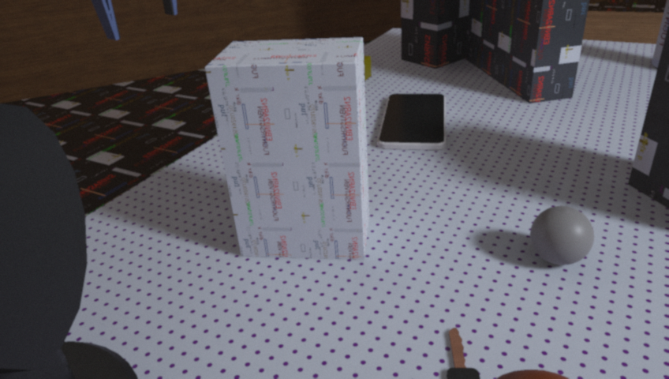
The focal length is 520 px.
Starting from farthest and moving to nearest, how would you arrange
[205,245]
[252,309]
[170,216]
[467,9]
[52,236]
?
[467,9] > [170,216] > [205,245] > [252,309] > [52,236]

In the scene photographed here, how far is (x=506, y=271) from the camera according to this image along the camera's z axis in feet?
1.250

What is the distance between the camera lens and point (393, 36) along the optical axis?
0.972 m

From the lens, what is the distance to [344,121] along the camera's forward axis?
34.5 centimetres

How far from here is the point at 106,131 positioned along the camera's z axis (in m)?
2.269

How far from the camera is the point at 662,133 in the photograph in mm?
426

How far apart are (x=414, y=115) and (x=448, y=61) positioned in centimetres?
22.7

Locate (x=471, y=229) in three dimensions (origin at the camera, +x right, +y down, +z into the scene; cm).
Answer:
(11.3, 3.3, 42.9)

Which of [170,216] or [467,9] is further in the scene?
[467,9]

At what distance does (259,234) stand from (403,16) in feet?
1.736

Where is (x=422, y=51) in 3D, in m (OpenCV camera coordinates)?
(0.135, -0.212, 0.800)

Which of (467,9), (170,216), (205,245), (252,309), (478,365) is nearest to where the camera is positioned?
(478,365)

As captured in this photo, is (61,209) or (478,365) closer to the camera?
(61,209)

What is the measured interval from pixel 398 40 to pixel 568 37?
0.377m

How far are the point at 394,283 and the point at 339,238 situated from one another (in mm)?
53

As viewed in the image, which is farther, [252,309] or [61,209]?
[252,309]

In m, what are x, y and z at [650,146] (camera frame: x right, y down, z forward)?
(0.267, -0.036, 0.440)

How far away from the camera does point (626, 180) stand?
479 millimetres

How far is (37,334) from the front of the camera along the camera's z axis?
193 millimetres

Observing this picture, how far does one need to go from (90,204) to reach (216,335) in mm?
1565

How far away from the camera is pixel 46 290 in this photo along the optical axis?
7.94 inches

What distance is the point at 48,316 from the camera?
20.2 cm

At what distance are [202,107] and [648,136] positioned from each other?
2.218 metres
